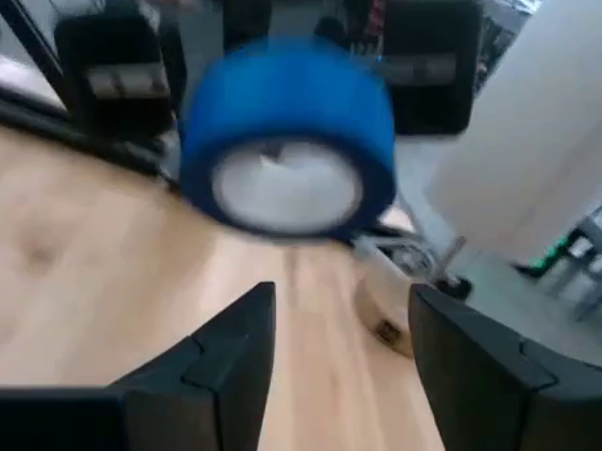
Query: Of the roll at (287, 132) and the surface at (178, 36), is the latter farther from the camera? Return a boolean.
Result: true
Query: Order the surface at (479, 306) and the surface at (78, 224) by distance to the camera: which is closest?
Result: surface at (78, 224)
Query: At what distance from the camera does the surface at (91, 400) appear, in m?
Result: 0.033
